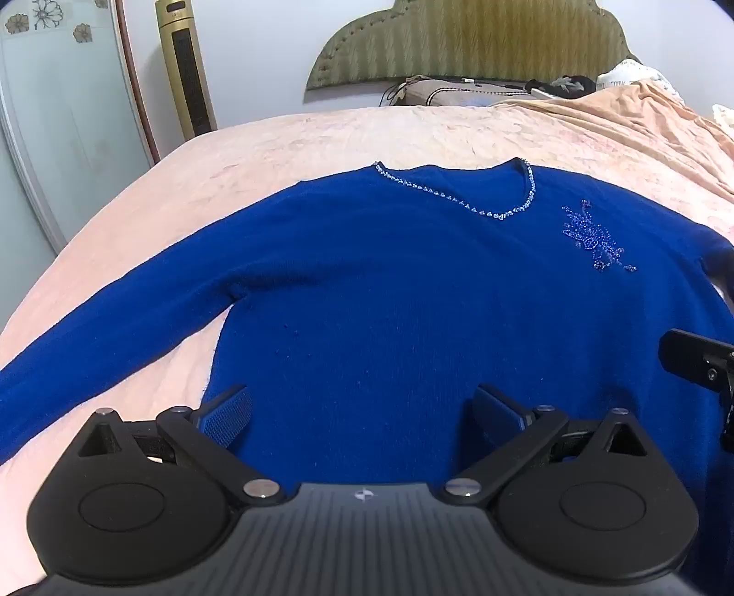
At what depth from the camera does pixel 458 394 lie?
0.167 metres

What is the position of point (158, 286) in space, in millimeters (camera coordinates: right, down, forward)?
(-168, -15, 249)

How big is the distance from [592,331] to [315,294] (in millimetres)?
186

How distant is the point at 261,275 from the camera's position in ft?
0.773

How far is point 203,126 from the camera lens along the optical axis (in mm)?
1055

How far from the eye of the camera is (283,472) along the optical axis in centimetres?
14.2

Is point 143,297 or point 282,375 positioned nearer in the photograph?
point 282,375

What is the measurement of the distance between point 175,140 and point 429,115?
124.8 centimetres

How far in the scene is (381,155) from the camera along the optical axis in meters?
0.422

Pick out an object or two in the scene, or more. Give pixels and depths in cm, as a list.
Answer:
- pink bed cover [275, 137]: 55.0 cm
- royal blue sweater [390, 293]: 22.4 cm

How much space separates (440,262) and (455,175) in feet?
0.543

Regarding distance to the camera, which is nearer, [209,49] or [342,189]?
[342,189]

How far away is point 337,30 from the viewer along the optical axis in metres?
1.090

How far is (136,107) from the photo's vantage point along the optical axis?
1073 millimetres

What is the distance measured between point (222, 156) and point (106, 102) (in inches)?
37.82

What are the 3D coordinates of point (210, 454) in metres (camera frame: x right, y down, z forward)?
(-0.036, 0.036, 0.070)

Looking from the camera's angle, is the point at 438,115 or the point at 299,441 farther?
the point at 438,115

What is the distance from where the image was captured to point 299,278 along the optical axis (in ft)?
0.785
